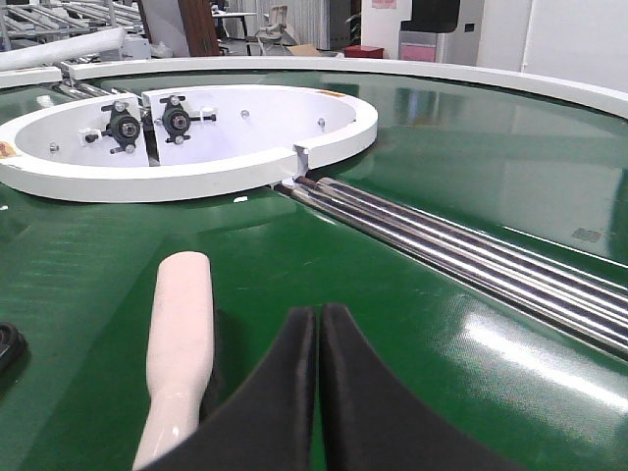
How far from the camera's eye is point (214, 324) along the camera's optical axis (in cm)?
30.9

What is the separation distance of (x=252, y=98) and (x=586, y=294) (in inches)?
33.99

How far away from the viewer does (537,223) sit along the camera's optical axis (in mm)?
546

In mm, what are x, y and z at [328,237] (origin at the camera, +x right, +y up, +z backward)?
(12, -20, -515)

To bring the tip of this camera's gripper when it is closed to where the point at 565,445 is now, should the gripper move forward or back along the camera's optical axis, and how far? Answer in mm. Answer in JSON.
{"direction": "forward", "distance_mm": 157}

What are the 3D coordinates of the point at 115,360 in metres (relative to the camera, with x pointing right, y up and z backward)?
(-0.145, -0.102, -0.351)

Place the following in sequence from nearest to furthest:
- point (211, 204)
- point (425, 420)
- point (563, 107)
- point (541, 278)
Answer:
point (425, 420), point (541, 278), point (211, 204), point (563, 107)

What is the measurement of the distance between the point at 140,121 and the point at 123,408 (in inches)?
32.85

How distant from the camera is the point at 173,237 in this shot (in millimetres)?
523

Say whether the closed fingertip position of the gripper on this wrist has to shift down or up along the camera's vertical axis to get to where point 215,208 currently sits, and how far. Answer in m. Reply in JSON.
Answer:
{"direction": "up", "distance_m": 0.043}

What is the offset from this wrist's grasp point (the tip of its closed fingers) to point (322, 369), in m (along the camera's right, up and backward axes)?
(0.001, -0.002, 0.019)

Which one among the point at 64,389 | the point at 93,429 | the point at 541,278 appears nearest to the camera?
the point at 93,429

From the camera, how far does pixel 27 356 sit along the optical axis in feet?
1.172

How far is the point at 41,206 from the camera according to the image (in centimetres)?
59.5

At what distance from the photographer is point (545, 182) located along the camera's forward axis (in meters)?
0.662

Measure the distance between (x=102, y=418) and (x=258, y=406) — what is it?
0.279 m

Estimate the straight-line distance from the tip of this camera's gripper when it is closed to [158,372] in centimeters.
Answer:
16.7

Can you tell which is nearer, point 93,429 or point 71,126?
point 93,429

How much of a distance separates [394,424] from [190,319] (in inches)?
9.79

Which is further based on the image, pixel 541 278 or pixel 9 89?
pixel 9 89

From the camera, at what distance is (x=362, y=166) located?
736mm

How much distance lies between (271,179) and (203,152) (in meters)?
0.543

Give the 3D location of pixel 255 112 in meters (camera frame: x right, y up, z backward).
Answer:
(-0.140, 0.247, -1.117)

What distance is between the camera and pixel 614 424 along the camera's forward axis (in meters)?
0.289

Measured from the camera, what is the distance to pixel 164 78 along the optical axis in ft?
4.877

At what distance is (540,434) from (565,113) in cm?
90.7

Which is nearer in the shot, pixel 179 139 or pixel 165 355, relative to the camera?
pixel 165 355
